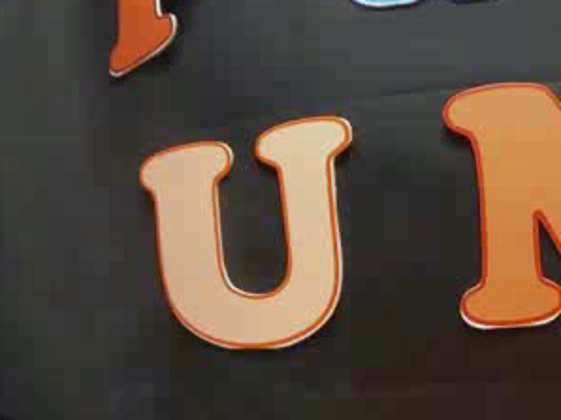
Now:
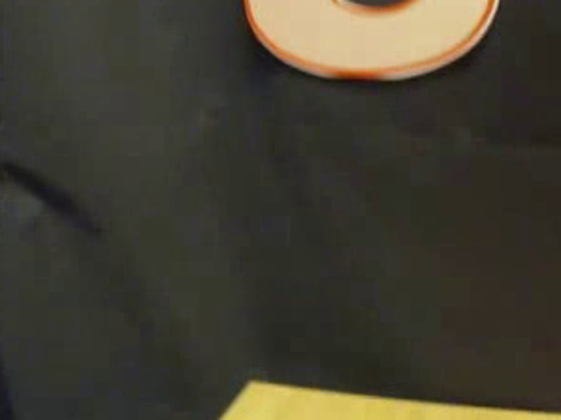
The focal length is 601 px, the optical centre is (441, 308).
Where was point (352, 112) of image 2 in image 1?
[258, 371]
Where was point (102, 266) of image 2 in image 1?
out of view
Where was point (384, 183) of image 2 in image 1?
out of view
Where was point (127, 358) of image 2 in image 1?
out of view
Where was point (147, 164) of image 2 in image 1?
[111, 418]
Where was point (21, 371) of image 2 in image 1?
out of view
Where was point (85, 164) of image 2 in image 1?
[64, 417]
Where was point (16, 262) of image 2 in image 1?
out of view
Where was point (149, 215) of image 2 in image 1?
out of view
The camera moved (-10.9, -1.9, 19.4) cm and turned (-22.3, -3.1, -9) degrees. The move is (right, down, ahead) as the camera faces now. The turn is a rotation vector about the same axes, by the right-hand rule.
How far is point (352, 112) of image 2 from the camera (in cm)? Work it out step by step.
Same point in image 1: (258, 371)
Lens distortion: too large to triangulate
Depth by eye ≈ 53.4 cm
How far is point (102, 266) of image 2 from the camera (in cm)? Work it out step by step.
Same point in image 1: out of view, so can't triangulate
Depth by eye ≈ 62.4 cm
